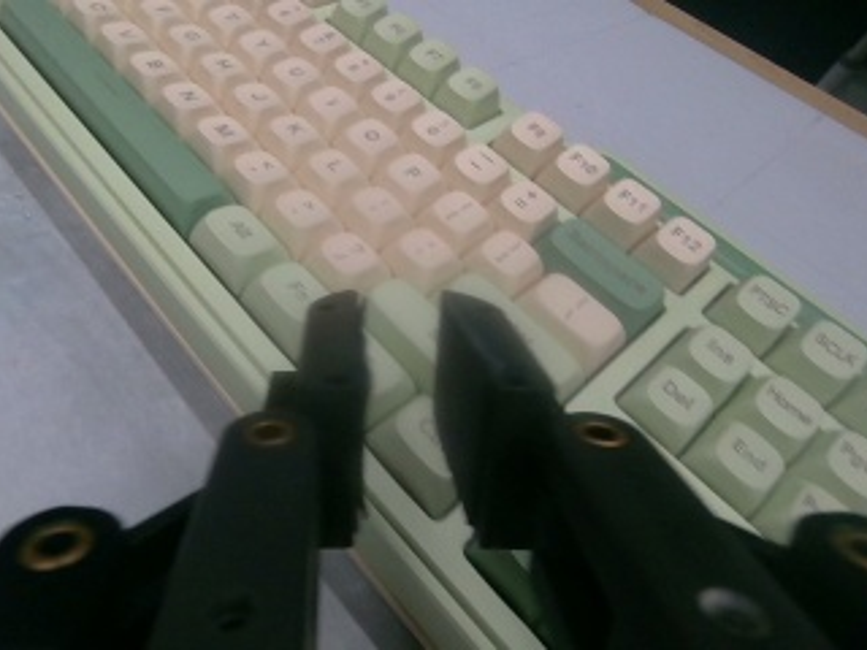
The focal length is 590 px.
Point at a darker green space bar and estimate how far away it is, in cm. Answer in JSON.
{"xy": [155, 155], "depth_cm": 16.1}
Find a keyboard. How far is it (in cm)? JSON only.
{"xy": [291, 155], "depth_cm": 17.2}
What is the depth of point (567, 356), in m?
0.143
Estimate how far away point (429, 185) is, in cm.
17.2
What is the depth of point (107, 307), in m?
0.162
